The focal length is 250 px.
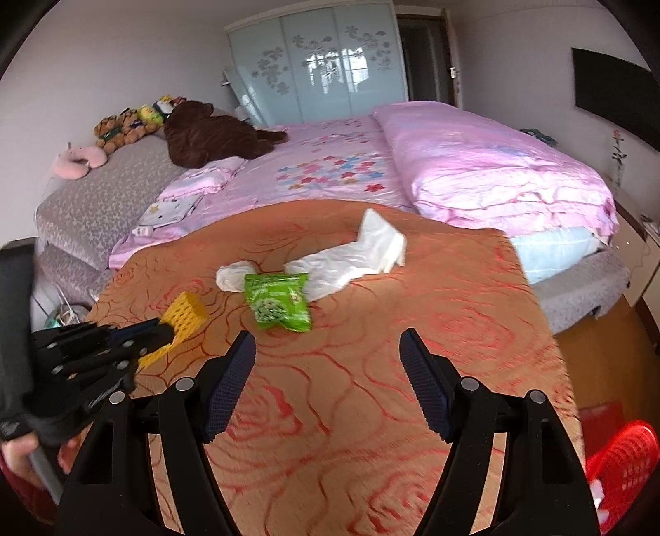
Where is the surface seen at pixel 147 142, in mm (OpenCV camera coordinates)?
(-1084, -773, 1085)

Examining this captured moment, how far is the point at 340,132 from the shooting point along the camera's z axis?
145.3 cm

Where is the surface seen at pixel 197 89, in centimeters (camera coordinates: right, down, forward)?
(-130.8, -182.5, 179.9)

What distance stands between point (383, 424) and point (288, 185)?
82.4 cm

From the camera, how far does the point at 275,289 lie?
0.214 metres

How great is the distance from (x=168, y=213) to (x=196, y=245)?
72.0 cm

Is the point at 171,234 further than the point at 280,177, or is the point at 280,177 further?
the point at 280,177

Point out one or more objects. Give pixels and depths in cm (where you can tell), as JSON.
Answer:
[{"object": "green snack packet", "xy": [278, 300], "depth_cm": 21.5}, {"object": "pink bed", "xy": [371, 173], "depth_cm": 80.6}, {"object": "red trash basket", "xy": [619, 461]}, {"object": "brown plush bear", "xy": [210, 132], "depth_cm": 116.4}]

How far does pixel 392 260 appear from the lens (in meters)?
0.242

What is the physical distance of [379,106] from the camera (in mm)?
1634

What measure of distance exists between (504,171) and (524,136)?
2.084 ft

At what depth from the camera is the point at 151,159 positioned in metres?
1.034

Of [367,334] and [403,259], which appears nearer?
[367,334]

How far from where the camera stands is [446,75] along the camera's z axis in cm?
247.7

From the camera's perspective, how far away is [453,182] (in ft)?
1.644

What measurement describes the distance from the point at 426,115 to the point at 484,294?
3.939ft

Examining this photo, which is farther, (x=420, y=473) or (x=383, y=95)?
(x=383, y=95)

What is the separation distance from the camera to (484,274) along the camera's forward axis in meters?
0.229
